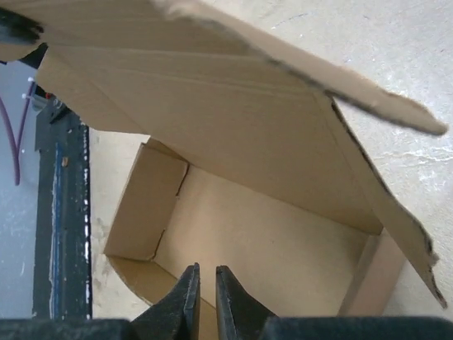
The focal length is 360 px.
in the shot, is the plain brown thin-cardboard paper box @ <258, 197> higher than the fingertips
yes

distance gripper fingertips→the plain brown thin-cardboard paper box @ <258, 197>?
110 mm

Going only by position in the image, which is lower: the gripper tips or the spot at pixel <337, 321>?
the spot at pixel <337, 321>

